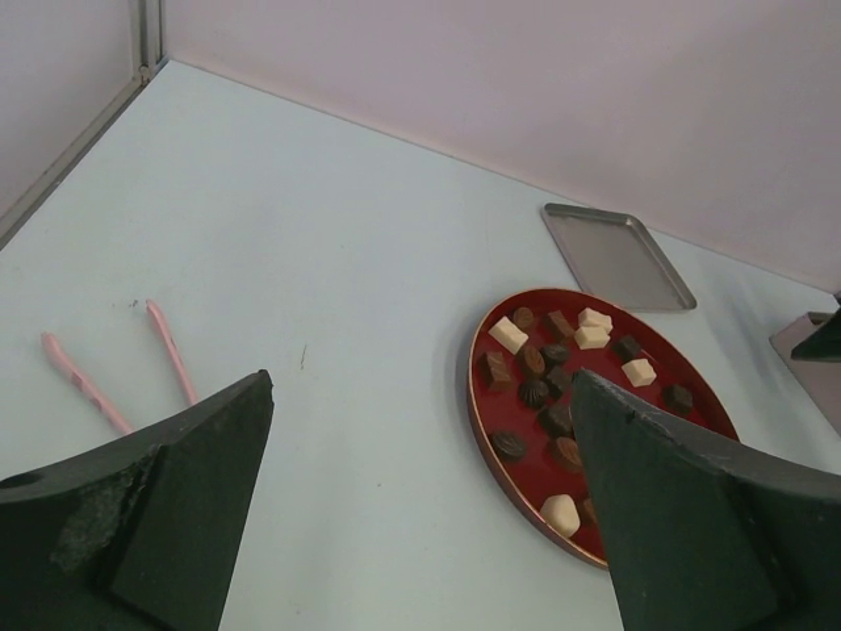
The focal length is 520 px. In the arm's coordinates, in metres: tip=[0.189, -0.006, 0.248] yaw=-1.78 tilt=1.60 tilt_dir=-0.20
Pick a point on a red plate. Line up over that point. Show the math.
Red plate: at (535, 479)
Spot straight below the gripper: (294, 587)
Gap right in the picture ~ 0.186 m
Gap up in the picture ~ 0.098 m
Picture right, in the arm's axes = (cos(yaw), sin(yaw)) = (cos(-1.78), sin(-1.78)) = (-0.208, -0.978)
Picture up, in the arm's axes = (-sin(yaw), cos(yaw)) = (0.978, -0.208)
Move = gap right * picture right + gap up * picture up = 0.186 * (-0.208, -0.978) + 0.098 * (0.978, -0.208) = (0.057, -0.202) m
New position = tip + move = (0.189, -0.006) + (0.057, -0.202) = (0.246, -0.208) m
Distance to move = sqrt(0.057**2 + (-0.202)**2) = 0.210 m
Lined up already (within 0.02 m)? 0.210 >= 0.02, so no
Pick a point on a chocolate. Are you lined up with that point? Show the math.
Chocolate: at (506, 443)
Spot straight below the gripper: (294, 587)
Gap right in the picture ~ 0.155 m
Gap up in the picture ~ 0.119 m
Picture right, in the arm's axes = (cos(yaw), sin(yaw)) = (cos(-1.78), sin(-1.78)) = (-0.208, -0.978)
Picture up, in the arm's axes = (-sin(yaw), cos(yaw)) = (0.978, -0.208)
Move = gap right * picture right + gap up * picture up = 0.155 * (-0.208, -0.978) + 0.119 * (0.978, -0.208) = (0.084, -0.176) m
New position = tip + move = (0.189, -0.006) + (0.084, -0.176) = (0.273, -0.182) m
Distance to move = sqrt(0.084**2 + (-0.176)**2) = 0.195 m
Lined up (within 0.02 m)? 0.195 >= 0.02, so no
